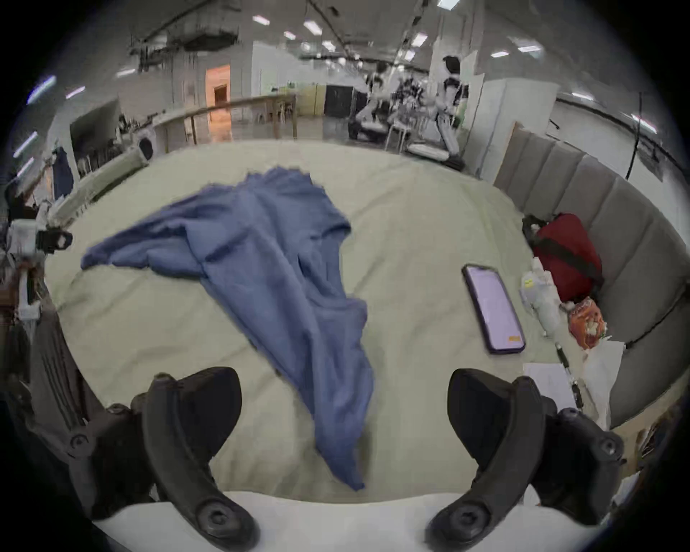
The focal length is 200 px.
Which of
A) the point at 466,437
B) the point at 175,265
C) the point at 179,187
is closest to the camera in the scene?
the point at 466,437

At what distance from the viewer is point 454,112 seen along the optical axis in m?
1.475

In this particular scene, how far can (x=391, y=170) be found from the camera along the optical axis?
0.726 meters

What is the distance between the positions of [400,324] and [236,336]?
0.637 ft

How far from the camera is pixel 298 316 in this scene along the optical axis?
7.90 inches

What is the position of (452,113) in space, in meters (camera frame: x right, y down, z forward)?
(1.127, -1.709, 1.488)

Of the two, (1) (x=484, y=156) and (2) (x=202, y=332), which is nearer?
(2) (x=202, y=332)

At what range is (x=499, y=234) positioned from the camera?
445 millimetres

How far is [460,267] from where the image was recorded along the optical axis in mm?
329

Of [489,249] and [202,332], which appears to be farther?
[489,249]

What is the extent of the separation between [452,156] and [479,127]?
1505 millimetres

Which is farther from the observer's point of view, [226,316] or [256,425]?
[226,316]

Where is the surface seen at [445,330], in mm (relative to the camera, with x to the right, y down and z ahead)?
(130, 70, 237)

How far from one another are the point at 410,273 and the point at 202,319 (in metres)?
0.299

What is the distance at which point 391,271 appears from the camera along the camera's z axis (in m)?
0.302

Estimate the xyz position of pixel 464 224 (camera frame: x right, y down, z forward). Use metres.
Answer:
(0.302, -0.132, 0.452)

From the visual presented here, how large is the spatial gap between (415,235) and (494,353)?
0.842 ft

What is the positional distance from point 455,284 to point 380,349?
6.94 inches

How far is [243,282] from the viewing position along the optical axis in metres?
0.240

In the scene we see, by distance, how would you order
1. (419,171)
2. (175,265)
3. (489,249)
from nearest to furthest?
(175,265) → (489,249) → (419,171)

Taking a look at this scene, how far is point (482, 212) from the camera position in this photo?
537 millimetres

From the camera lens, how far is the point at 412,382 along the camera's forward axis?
18.9 centimetres

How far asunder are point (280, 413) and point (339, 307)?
0.431ft
